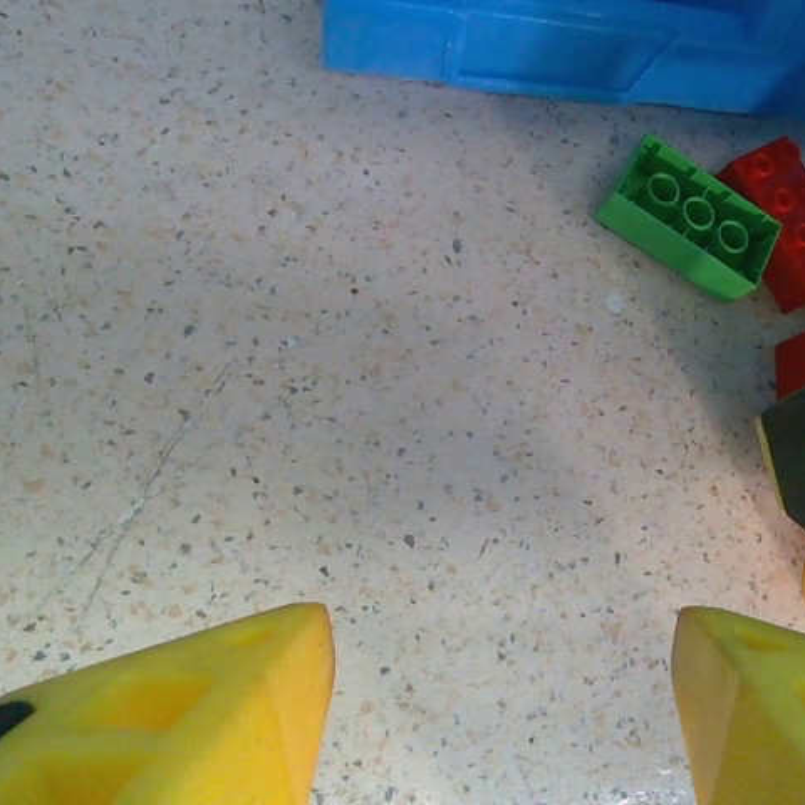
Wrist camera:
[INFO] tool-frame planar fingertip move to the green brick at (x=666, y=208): Right: 0.059 meters / up: 0.027 meters.
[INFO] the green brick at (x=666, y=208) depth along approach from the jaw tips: 0.180 meters.
